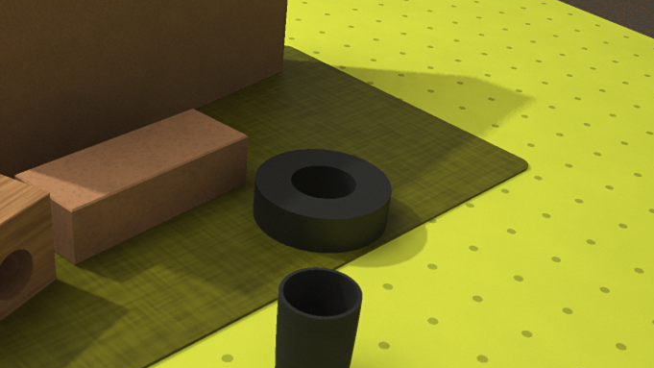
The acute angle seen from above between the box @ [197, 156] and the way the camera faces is 36 degrees.
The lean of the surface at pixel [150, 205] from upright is 0 degrees.
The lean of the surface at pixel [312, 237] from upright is 0 degrees.
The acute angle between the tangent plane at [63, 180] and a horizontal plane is 0 degrees.
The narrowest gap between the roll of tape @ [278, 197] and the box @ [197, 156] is 1.2 cm.
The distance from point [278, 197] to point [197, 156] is 4.4 cm.
